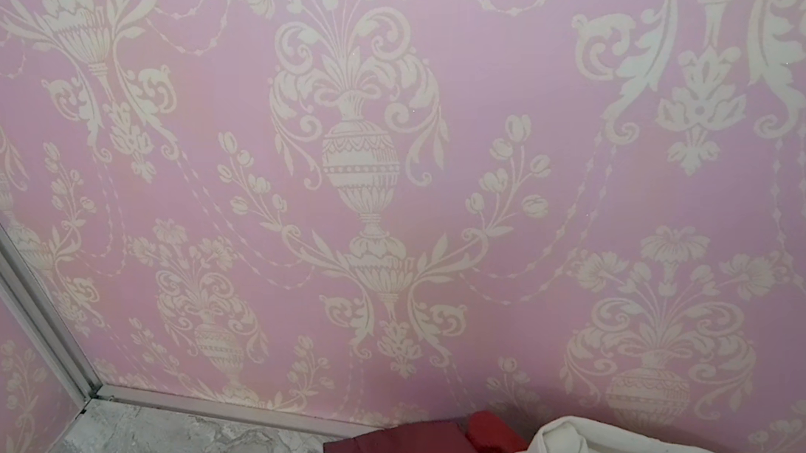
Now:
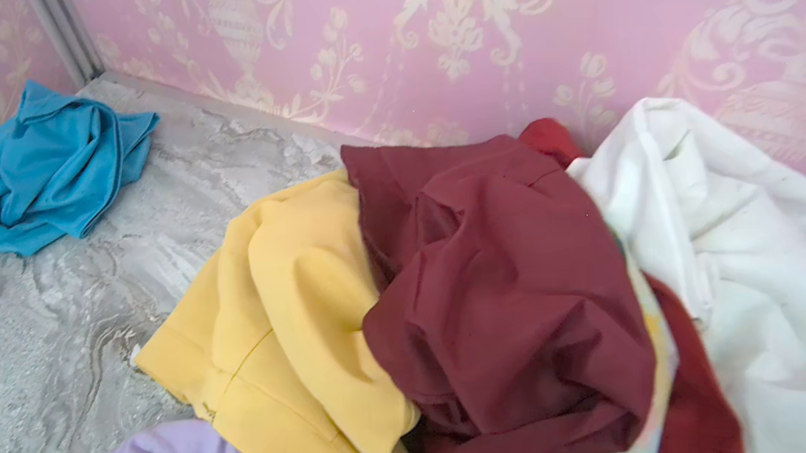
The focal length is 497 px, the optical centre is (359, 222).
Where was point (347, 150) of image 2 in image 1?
[329, 447]
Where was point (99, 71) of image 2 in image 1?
[96, 386]
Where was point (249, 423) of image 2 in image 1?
out of view
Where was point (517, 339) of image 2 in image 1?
out of view
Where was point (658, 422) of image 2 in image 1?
out of view
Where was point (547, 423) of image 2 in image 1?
out of view
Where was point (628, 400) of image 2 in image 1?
out of view
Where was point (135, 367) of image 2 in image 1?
out of view
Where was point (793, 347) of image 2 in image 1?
out of view
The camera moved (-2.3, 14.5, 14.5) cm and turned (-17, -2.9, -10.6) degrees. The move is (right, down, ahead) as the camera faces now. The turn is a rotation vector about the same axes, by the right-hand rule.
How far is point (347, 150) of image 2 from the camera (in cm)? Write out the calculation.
Same point in image 1: (329, 447)
Lens distortion: small, but non-square pixels can throw off triangulation
Estimated depth ~ 56.1 cm
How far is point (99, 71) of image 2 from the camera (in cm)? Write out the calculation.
Same point in image 1: (96, 386)
Lens distortion: small, but non-square pixels can throw off triangulation
Estimated depth ~ 81.0 cm
